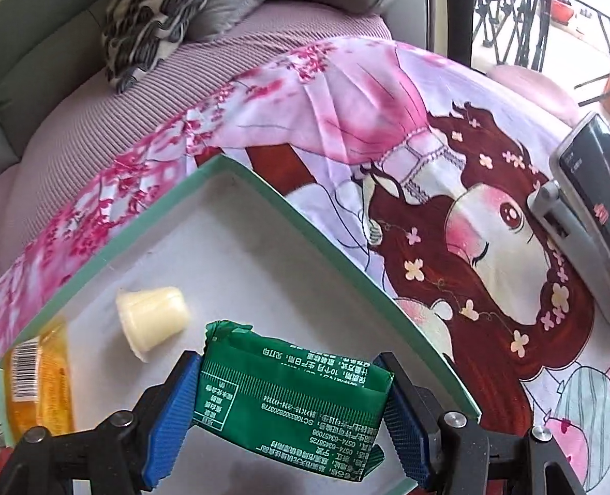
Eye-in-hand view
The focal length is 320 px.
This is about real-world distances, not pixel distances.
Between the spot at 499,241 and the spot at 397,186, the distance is 76 millimetres.
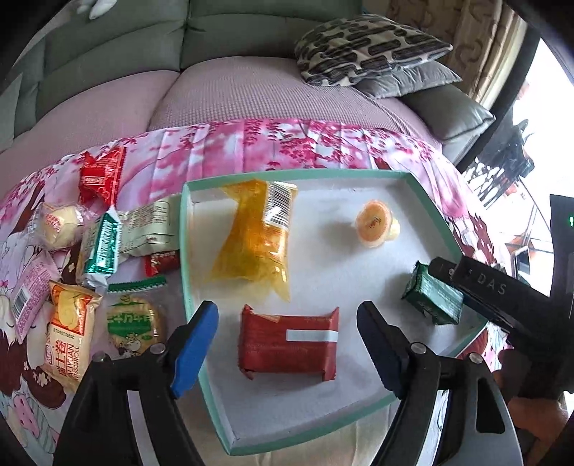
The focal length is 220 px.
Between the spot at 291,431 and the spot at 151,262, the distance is 180 millimetres.
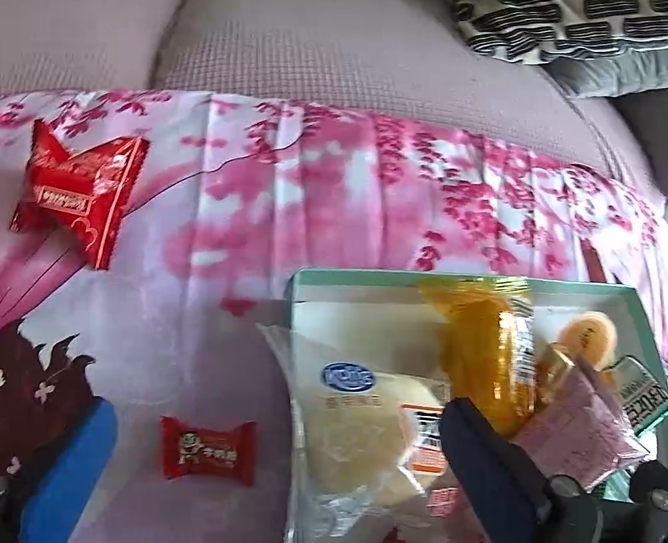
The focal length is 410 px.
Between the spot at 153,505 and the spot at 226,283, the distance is 118 millimetres.
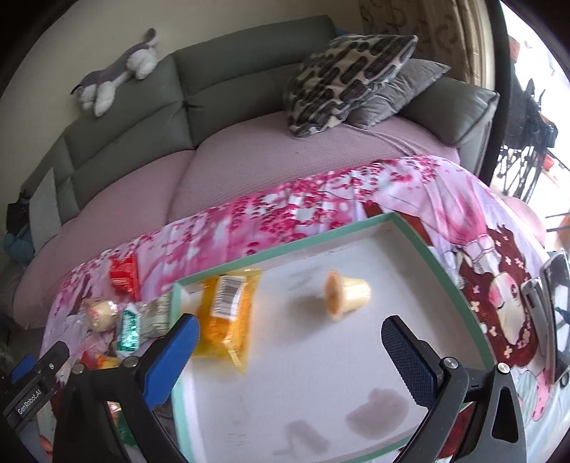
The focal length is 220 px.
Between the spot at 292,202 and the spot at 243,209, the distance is 82 millimetres.
